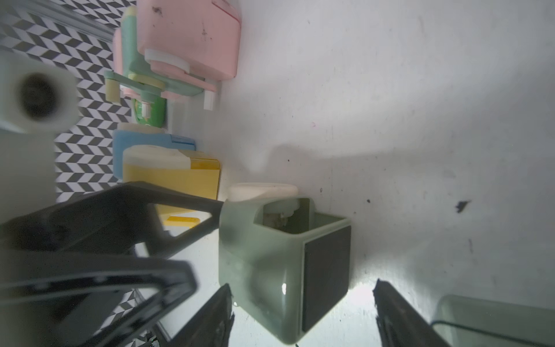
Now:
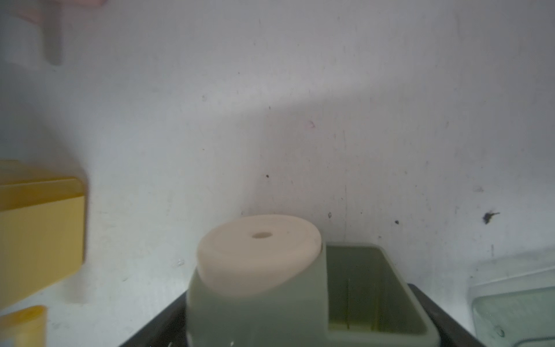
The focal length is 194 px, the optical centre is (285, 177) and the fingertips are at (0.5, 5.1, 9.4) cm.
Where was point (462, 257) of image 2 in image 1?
[434, 245]
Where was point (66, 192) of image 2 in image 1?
[213, 166]
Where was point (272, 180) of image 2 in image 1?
[290, 163]
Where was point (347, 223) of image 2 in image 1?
[332, 198]
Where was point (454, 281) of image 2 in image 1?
[424, 270]
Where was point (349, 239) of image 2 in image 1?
[332, 211]
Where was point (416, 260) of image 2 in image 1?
[384, 239]
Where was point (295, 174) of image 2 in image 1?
[303, 159]
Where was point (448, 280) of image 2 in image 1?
[417, 268]
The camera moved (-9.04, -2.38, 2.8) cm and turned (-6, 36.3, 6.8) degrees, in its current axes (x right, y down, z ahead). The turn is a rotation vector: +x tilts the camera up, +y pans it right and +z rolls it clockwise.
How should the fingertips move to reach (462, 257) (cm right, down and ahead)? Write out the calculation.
Match in image 1: (434, 245)
Lens distortion: small
Without the rotation = (434, 245) rotated by (6, -36.3, -6.8) degrees = (292, 203)
Parallax in x = 292 − 462 = -170 px
Pixels from centre = 292 − 285 = 7 px
Depth = (focal length × move right − pixels from centre × move ahead) / parallax = (194 × (-9.04) − 7 × 2.8) / (-170) = (-1753.76 − 19.6) / (-170) = -1773.36 / (-170) = 10.4 cm
Right of the camera ≈ 9.5 cm
Down from the camera ≈ 4.0 cm
Offset = (right, down, depth) − fingertips = (9.5, 4.0, 10.4) − (0.5, 5.1, 9.4) = (9.0, -1.1, 1.0) cm
Between the fingers? no
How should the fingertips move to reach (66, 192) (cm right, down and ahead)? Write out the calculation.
Match in image 1: (213, 166)
Lens distortion: small
Without the rotation = (213, 166) rotated by (6, -36.3, -6.8) degrees = (-17, 155)
Parallax in x = -17 − 66 = -83 px
Pixels from centre = -17 − 285 = -302 px
Depth = (focal length × move right − pixels from centre × move ahead) / parallax = (194 × (-9.04) − (-302) × 2.8) / (-83) = (-1753.76 − (-845.6)) / (-83) = -908.16 / (-83) = 10.9 cm
Right of the camera = (x − centre x) × depth / focal length = (66 − 285) × 10.9 / 194 = -12.3 cm
Down from the camera = (y − centre y) × depth / focal length = (192 − 177) × 10.9 / 194 = 0.8 cm
Offset = (right, down, depth) − fingertips = (-12.3, 0.8, 10.9) − (0.5, 5.1, 9.4) = (-12.8, -4.3, 1.5) cm
Between the fingers? no
